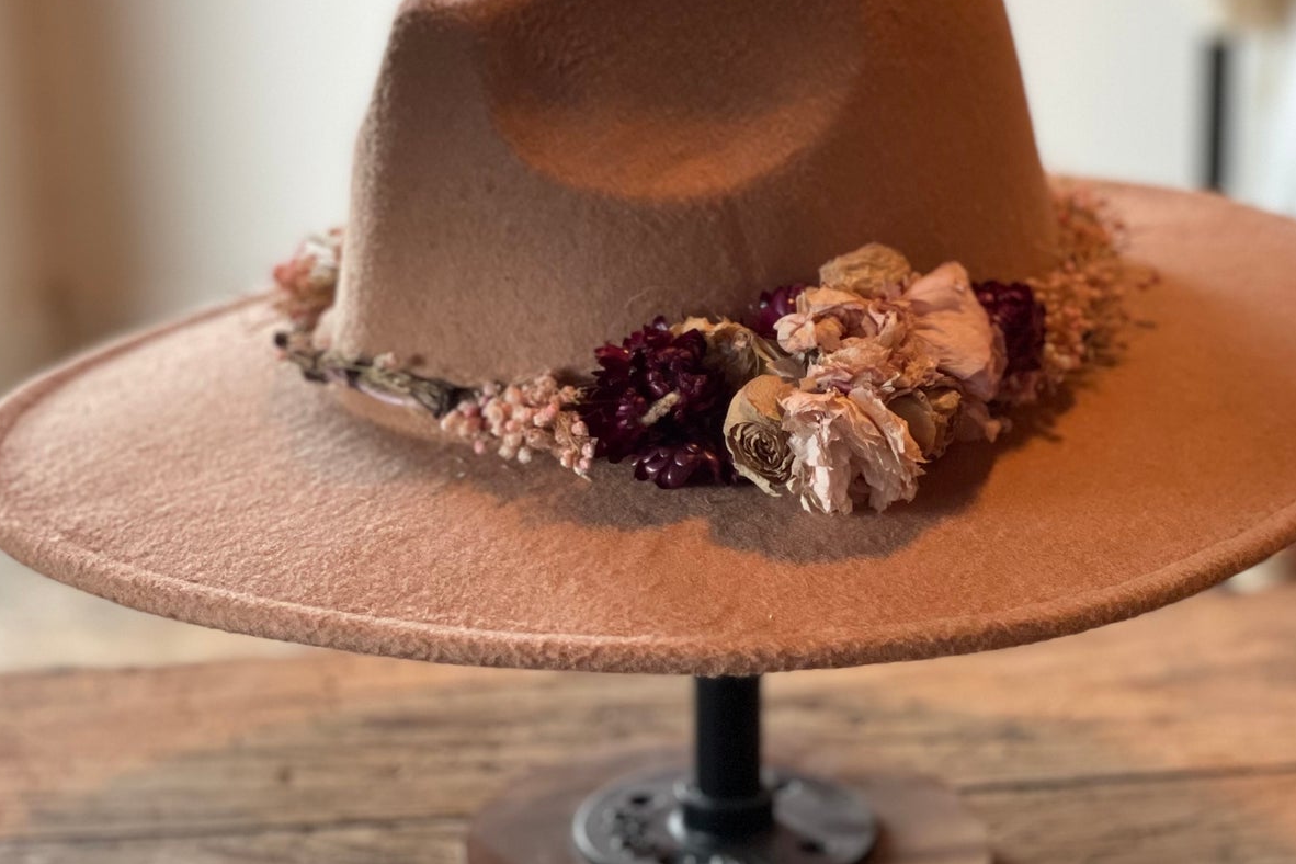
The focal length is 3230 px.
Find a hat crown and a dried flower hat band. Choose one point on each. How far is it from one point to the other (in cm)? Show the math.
Hat crown: at (680, 121), depth ≈ 82.1 cm
Dried flower hat band: at (774, 370), depth ≈ 78.1 cm
Offset in the image plane ≈ 6.7 cm
Depth offset = 82.1 − 78.1 = 4.0 cm
Total distance = √(offset in the image plane² + depth offset²) = √(6.7² + 4.0²) = 7.8 cm
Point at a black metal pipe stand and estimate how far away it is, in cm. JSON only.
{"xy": [724, 814], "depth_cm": 91.6}
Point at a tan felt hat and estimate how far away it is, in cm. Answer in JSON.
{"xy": [705, 196], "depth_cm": 80.5}
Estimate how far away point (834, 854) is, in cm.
91.8
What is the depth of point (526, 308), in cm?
80.9
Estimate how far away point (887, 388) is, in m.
0.77
